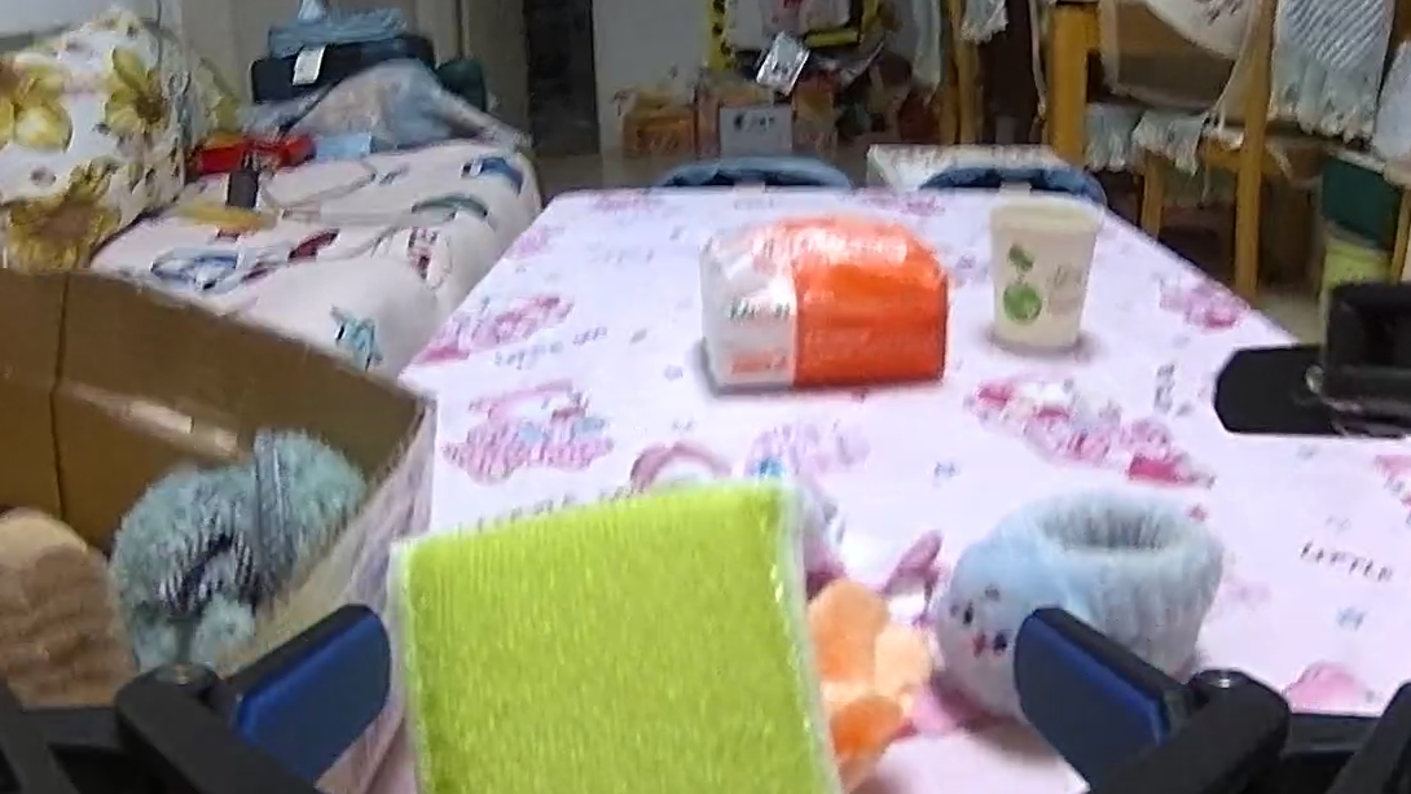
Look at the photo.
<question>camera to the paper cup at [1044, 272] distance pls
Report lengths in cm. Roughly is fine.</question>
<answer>Roughly 48 cm from the viewpoint.</answer>
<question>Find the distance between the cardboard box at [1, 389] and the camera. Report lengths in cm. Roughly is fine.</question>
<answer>24 cm or so.</answer>
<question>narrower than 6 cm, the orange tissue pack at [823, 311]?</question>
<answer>No.</answer>
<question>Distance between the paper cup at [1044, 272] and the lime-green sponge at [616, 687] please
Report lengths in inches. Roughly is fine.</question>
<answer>Around 15 in, point to point.</answer>
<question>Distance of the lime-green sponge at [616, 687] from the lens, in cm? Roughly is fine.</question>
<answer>It's roughly 16 cm from the lens.</answer>
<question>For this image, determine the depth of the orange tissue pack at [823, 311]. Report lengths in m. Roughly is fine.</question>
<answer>It's 0.44 m away.</answer>
